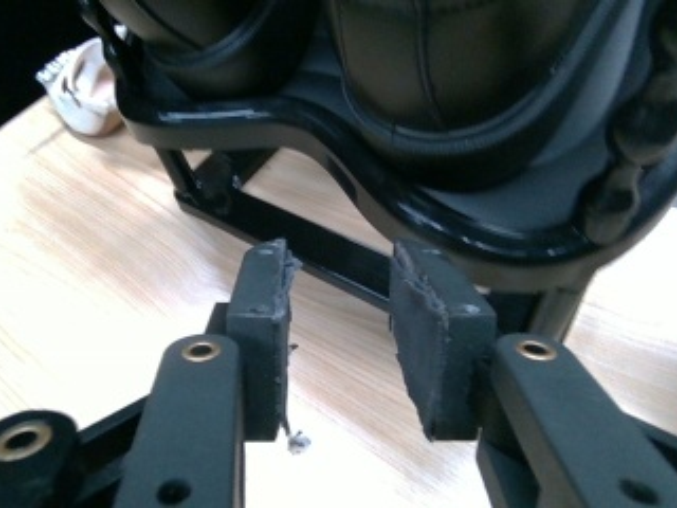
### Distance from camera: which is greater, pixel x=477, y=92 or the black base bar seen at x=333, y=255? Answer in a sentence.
Between pixel x=477, y=92 and the black base bar seen at x=333, y=255, the one lying at greater depth is the black base bar seen at x=333, y=255.

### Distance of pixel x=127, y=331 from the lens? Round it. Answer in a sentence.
In this image, the depth of pixel x=127, y=331 is roughly 28 centimetres.

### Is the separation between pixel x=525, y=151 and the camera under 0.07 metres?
No.

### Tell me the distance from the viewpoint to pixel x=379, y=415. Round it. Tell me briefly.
Looking through the camera, pixel x=379, y=415 is about 23 centimetres away.

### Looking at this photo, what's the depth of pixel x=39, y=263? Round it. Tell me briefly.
The camera sees pixel x=39, y=263 at a depth of 32 centimetres.

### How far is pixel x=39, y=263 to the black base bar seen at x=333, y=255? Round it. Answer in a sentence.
The black base bar seen at x=333, y=255 lies at a distance from pixel x=39, y=263 of about 22 centimetres.

